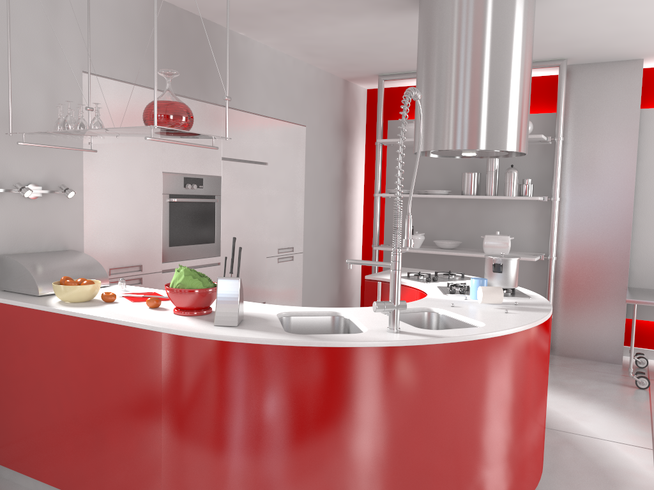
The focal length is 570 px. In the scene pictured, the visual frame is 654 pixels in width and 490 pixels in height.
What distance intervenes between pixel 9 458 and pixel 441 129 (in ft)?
8.76

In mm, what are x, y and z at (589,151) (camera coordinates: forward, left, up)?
(4936, -2285, 815)

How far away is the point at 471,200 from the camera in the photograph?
18.1 feet

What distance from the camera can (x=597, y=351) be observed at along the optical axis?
4997 mm

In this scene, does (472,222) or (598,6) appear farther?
(472,222)

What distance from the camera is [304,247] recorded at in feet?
17.5

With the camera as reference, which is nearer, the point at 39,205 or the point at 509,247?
the point at 39,205

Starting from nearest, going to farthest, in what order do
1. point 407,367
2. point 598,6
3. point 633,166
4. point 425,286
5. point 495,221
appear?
point 407,367, point 425,286, point 598,6, point 633,166, point 495,221

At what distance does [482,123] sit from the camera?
2.98 meters

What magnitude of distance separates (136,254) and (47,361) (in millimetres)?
1180

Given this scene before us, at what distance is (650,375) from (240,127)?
3.86 m

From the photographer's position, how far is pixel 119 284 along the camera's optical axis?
2836mm

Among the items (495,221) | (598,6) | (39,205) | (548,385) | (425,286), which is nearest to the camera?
(39,205)

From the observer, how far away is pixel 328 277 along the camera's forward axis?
19.0ft

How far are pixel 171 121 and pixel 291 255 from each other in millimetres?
2869

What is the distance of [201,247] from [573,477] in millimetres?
2712

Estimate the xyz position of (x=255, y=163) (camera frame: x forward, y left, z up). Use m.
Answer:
(4.59, 0.58, 0.66)

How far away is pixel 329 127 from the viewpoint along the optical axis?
18.4 ft

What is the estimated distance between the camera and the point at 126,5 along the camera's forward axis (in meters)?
3.34

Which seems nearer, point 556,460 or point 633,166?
point 556,460

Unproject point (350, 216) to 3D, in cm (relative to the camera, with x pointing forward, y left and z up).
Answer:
(613, -25, 31)

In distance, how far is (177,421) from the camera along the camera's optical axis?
2.09 metres

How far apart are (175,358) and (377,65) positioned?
3862 millimetres
